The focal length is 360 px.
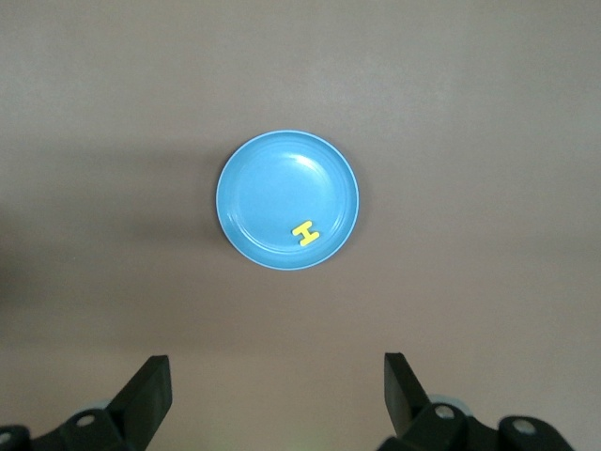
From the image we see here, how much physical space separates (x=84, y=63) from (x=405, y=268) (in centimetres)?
53.1

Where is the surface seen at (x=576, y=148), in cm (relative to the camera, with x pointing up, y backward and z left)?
(11.3, -52.2, -39.7)

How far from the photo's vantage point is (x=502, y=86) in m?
0.496

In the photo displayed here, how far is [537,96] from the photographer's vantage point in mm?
501

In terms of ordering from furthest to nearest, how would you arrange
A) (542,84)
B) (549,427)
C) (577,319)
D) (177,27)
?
(577,319) > (542,84) > (177,27) > (549,427)

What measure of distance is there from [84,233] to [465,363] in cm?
64.2

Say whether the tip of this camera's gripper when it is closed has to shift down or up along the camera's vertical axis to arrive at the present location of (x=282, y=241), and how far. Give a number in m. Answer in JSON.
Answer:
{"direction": "up", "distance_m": 0.038}

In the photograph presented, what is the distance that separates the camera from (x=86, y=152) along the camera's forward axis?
50.0 cm

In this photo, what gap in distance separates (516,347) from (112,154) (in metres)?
0.703

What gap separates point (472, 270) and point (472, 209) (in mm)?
97

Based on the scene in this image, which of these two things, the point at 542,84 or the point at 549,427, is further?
the point at 542,84

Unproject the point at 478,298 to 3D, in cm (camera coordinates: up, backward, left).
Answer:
(-11.5, -58.1, -28.3)

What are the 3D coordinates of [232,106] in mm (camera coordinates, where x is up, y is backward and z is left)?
(163, -491, 95)

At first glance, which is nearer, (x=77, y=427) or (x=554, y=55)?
(x=77, y=427)

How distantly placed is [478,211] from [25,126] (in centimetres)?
65.2

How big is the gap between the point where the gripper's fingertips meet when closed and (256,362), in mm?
469

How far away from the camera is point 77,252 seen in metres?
0.538

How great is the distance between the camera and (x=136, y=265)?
546 millimetres

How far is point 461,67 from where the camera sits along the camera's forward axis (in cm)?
48.8

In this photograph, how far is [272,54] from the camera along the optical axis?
0.476 m

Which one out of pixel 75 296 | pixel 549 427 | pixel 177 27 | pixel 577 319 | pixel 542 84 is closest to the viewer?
pixel 549 427

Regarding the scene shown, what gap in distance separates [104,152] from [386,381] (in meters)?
0.499

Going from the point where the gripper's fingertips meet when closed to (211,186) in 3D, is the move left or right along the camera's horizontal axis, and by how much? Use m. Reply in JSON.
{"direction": "left", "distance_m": 0.119}

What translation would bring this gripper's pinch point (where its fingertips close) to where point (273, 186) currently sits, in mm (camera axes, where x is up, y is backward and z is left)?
(117, -351, 30)

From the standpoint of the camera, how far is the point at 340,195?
51.9 cm

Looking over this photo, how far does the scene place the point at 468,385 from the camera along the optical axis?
2.054ft

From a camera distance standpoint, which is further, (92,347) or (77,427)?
(92,347)
